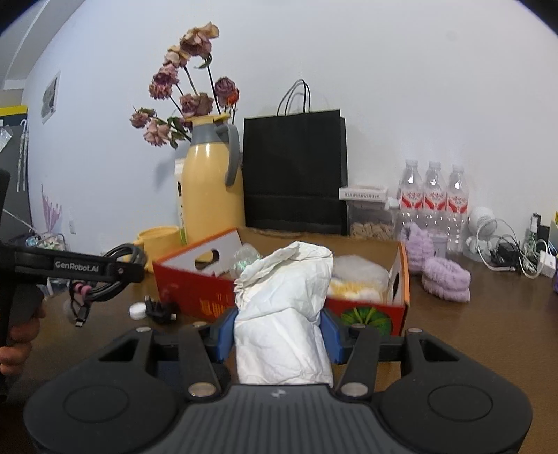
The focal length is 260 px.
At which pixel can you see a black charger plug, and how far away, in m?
(160, 309), 0.324 m

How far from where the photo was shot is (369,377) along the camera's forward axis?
6.0cm

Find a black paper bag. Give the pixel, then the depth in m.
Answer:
(295, 171), 0.581 m

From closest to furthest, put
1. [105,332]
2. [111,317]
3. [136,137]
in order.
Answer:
[105,332] → [111,317] → [136,137]

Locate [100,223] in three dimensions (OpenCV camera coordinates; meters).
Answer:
(-0.925, -0.149, 1.106)

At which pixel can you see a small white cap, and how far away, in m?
(137, 310), 0.324 m

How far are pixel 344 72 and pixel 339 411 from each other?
733mm

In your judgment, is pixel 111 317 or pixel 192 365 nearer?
pixel 192 365

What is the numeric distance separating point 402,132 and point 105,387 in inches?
27.60

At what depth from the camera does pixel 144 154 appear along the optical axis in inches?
34.44

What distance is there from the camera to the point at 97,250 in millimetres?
1184

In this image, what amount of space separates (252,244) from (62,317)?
0.391 metres

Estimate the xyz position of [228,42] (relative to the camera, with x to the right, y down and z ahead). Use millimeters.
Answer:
(-166, -673, 622)

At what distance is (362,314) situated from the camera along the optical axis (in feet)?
0.752

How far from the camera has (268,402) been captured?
5.1cm

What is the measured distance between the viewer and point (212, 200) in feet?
1.644

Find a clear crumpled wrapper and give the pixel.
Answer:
(246,260)

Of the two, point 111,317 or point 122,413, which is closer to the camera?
point 122,413

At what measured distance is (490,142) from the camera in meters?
0.459

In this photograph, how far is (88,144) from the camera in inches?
39.52

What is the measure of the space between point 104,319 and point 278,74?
722mm

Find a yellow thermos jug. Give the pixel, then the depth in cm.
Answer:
(211,196), 49.8 cm

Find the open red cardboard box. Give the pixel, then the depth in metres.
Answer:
[195, 290], 0.309 metres
